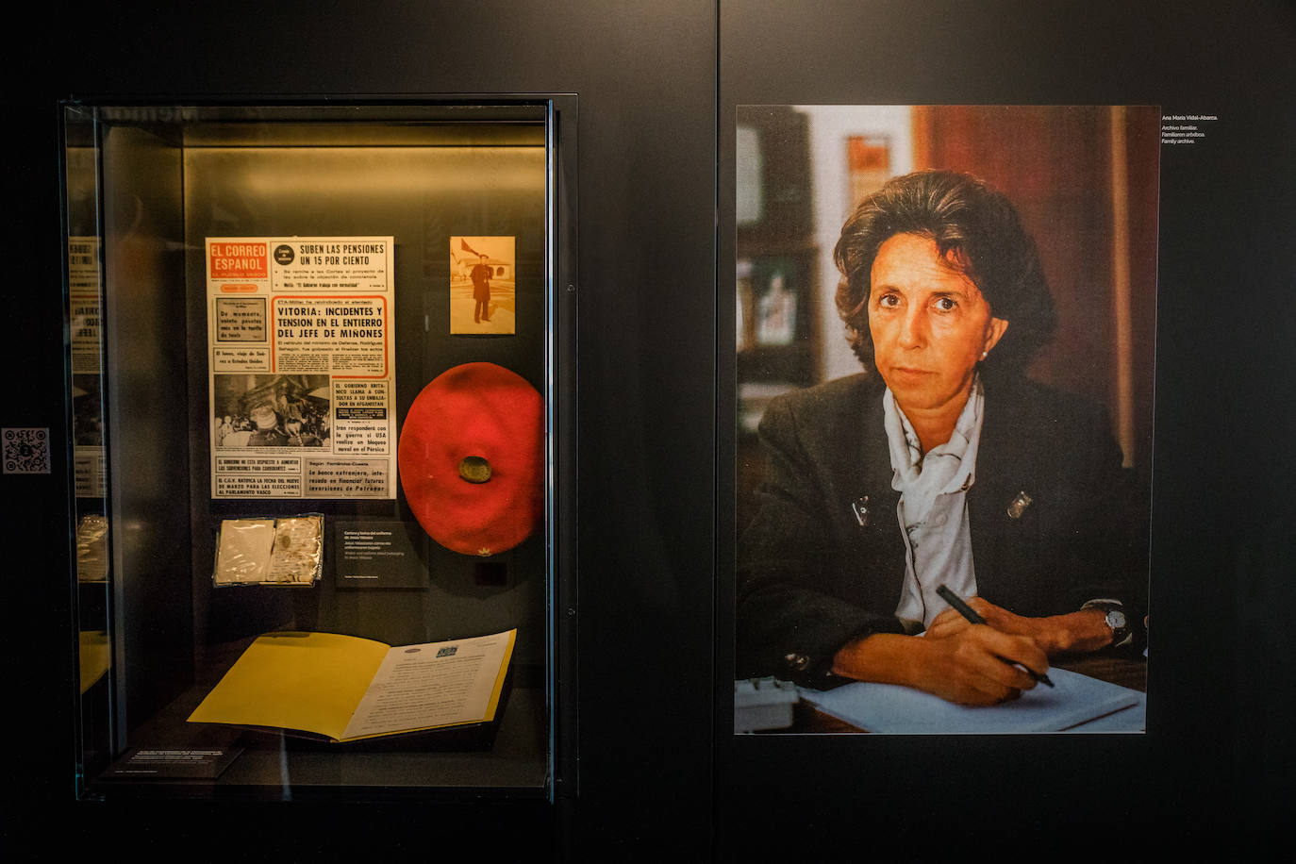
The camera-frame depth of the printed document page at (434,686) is 1194 mm.
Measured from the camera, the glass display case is 1181 mm away.
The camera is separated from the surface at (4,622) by 1194 mm.
